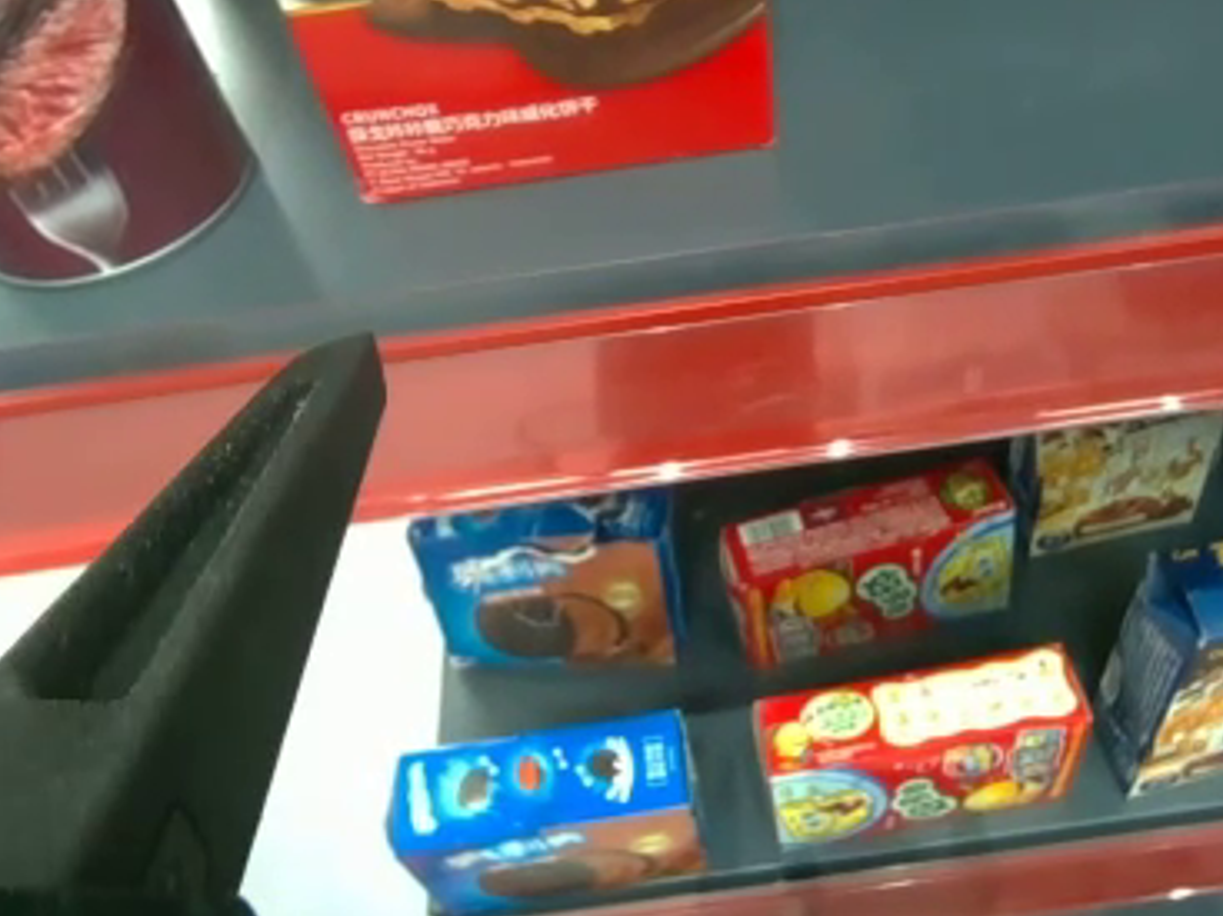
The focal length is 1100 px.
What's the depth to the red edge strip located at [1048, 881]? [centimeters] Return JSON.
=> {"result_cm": 49.4}
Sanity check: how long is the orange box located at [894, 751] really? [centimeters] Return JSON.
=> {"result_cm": 13.3}
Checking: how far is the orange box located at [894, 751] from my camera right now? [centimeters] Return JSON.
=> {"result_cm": 44.9}
